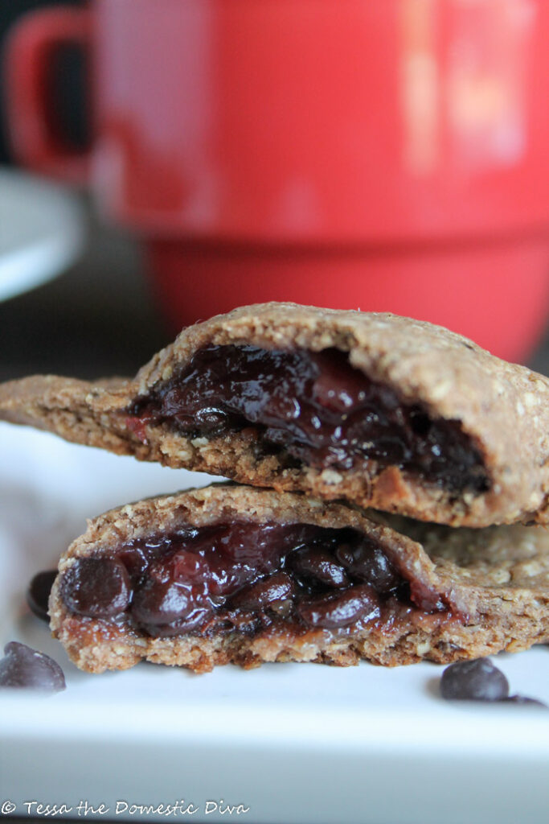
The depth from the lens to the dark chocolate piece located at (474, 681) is 6.5 inches.
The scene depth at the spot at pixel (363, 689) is 6.7 inches.
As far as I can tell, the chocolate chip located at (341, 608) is 6.9 inches from the camera.
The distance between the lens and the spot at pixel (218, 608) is 7.1 inches.
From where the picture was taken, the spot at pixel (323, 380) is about 6.7 inches away.
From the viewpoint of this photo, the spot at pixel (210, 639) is 7.0 inches away.
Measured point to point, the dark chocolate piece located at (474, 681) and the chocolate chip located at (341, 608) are 0.8 inches apart.
